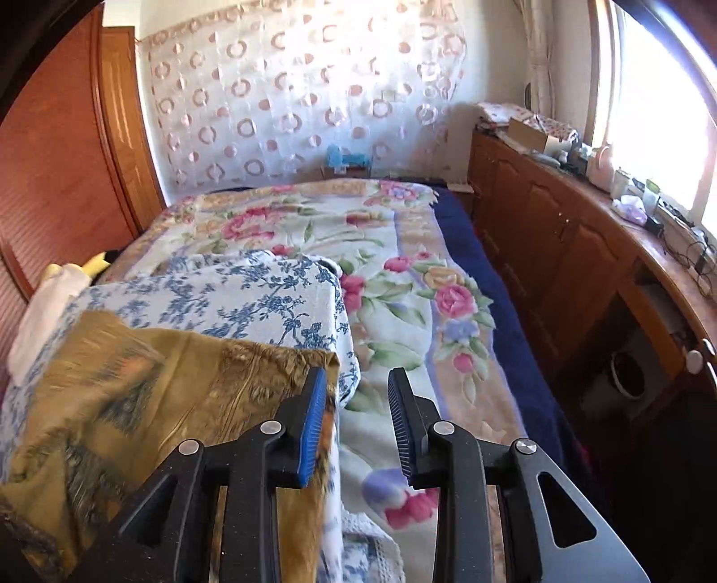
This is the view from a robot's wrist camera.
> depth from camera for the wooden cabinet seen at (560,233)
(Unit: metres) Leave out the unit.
0.924
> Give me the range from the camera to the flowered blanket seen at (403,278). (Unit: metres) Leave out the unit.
0.713
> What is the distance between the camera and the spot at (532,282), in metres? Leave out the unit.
1.168
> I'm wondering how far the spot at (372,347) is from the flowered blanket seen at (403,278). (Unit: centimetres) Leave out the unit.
23.7
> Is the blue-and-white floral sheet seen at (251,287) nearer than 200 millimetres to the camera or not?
Nope.
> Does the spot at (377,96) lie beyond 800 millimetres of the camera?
Yep.
